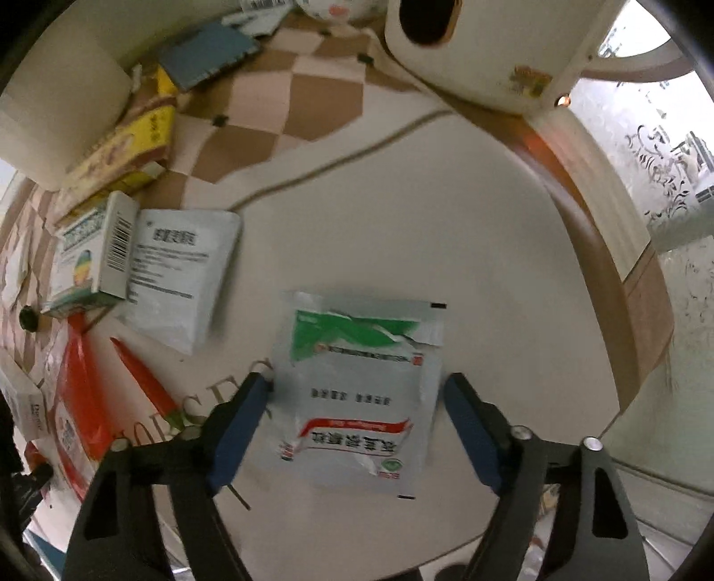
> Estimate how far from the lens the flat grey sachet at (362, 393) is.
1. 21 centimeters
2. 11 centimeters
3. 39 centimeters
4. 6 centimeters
2
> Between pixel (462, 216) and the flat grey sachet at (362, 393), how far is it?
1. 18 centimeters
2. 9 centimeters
2
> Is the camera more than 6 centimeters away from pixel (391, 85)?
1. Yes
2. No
1
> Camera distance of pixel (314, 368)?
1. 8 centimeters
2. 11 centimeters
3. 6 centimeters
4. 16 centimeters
2
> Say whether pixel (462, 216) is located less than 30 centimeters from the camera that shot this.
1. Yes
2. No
1
